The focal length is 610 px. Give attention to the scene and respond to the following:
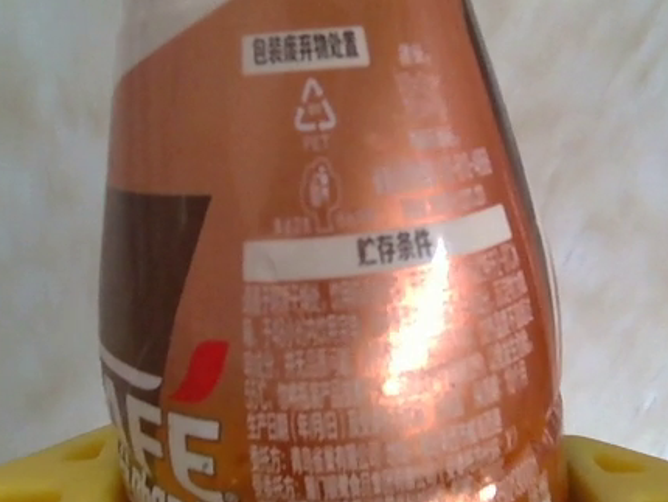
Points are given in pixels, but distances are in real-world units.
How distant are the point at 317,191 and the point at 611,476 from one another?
0.171ft

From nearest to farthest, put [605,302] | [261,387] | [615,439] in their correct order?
[261,387] → [615,439] → [605,302]

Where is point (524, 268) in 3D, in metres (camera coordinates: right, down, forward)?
(0.021, 0.002, 0.068)

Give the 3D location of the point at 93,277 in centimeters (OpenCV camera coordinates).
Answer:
(-12.1, 1.3, 31.1)

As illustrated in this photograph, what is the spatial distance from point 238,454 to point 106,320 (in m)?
0.023

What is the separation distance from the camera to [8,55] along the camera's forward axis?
0.358m

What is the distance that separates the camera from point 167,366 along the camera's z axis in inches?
2.43

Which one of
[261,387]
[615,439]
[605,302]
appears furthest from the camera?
[605,302]

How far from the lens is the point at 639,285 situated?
1.036ft

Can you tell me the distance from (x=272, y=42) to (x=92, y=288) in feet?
0.909

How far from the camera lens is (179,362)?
61mm

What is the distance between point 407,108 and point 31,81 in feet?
1.156

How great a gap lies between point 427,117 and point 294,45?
1.5 cm

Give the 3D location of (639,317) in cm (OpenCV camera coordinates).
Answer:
(15.7, 3.4, 30.9)

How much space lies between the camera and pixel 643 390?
0.296 metres

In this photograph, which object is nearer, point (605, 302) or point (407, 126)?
point (407, 126)

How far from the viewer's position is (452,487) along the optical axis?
61mm

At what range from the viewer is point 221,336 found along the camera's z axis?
0.059 metres

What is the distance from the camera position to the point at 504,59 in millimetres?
366

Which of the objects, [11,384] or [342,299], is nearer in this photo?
[342,299]

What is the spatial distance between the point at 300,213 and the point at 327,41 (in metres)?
0.018

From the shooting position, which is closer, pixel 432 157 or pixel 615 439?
pixel 432 157

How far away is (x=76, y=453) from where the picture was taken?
0.270ft
